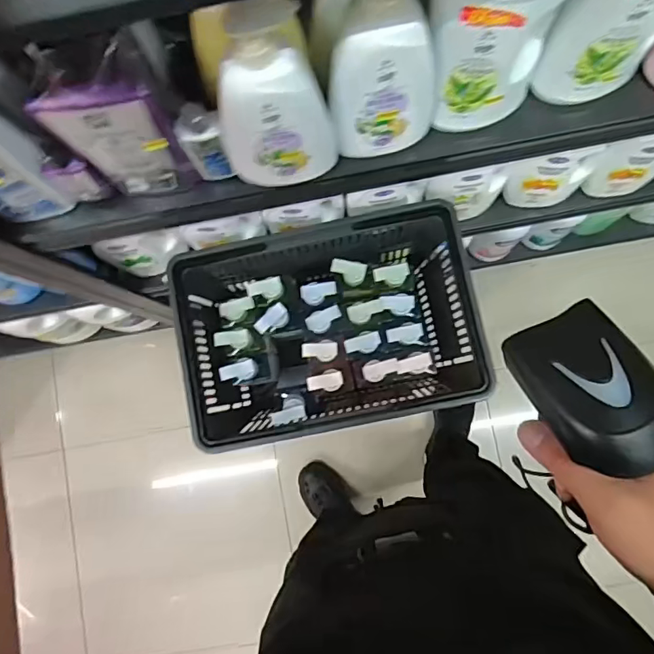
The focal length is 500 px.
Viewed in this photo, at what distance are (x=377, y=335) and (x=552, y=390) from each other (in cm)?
53.5

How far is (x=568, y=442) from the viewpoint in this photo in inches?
11.31

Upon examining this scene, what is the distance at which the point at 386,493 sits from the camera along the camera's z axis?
56.13 inches

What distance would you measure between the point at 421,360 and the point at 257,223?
0.365 meters

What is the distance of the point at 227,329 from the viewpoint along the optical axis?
846 mm

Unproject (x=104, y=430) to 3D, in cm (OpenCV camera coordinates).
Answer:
(-66.3, 30.9, 149.5)

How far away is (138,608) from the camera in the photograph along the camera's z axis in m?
1.495

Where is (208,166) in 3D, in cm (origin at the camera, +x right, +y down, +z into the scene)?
(-13.1, -17.9, 55.7)

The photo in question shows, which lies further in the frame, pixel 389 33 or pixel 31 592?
pixel 31 592

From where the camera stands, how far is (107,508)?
4.863 ft

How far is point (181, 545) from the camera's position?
1580mm

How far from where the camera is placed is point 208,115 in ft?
1.622

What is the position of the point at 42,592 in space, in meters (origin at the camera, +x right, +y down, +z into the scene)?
(-0.770, 0.720, 1.360)

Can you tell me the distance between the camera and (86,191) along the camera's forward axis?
565 mm

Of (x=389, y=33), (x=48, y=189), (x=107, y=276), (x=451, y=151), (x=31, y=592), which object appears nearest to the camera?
(x=389, y=33)

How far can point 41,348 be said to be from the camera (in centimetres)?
138.7

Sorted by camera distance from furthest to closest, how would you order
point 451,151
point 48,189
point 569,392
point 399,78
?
1. point 451,151
2. point 48,189
3. point 399,78
4. point 569,392

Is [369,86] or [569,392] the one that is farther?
[369,86]

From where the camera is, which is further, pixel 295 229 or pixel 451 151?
pixel 295 229

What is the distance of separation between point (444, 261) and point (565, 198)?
0.255m

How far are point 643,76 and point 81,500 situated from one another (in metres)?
1.594

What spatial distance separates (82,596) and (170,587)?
0.799ft

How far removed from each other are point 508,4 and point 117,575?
165.0 cm
